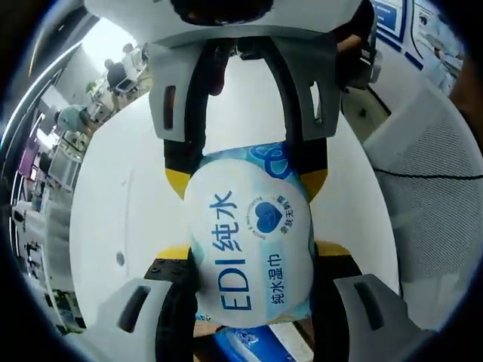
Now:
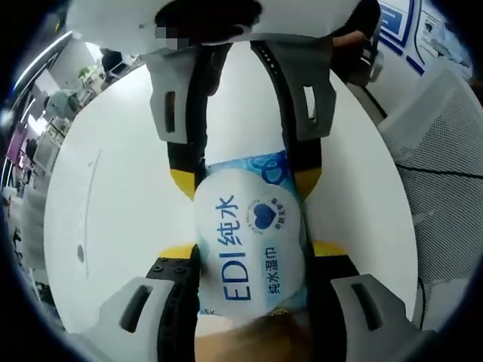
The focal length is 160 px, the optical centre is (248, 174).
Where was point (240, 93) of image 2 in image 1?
[250, 125]
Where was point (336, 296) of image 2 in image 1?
on the gripper
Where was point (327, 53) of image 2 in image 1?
on the gripper
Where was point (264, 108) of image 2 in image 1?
[269, 138]
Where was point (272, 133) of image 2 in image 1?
hidden
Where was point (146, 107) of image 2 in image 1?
hidden
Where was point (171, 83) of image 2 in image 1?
moved
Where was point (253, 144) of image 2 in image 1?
hidden
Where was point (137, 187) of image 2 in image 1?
[176, 204]
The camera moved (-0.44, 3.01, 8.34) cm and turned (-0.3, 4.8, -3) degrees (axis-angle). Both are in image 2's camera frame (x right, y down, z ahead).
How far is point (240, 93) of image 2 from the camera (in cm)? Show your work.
Same point in image 1: (250, 125)
Lens distortion: too large to triangulate
Estimated depth: about 25.1 cm
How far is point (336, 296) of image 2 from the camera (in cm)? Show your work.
Same point in image 1: it moves with the camera, so can't triangulate
Estimated depth: about 4.5 cm
